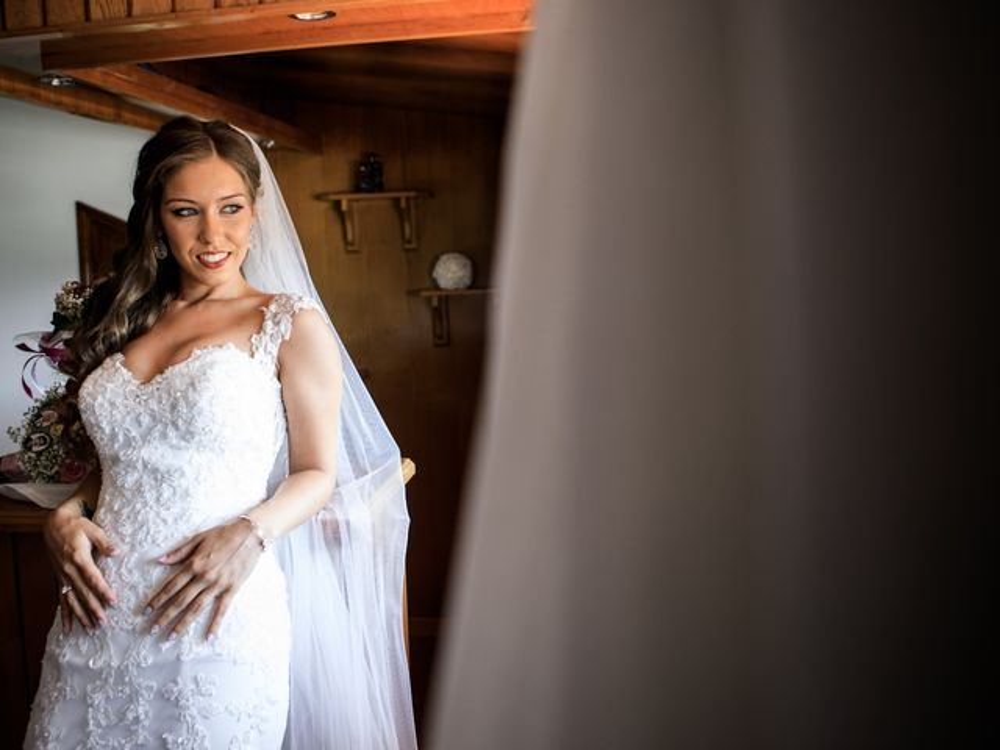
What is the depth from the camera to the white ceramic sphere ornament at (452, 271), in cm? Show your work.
Edge pixels: (432, 270), (473, 270)
True span across the view ≈ 24.8 cm
Apparent span = 473 − 432 = 41 px
Focal length ≈ 890 px
Distance = focal length × true span / apparent span = 890 × 24.8 / 41 = 538.3 cm
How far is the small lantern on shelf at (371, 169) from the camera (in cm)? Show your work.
Edge pixels: (368, 150), (368, 192)
True span across the view ≈ 25.4 cm
Apparent span = 192 − 150 = 42 px
Distance = focal length × true span / apparent span = 890 × 25.4 / 42 = 538.2 cm
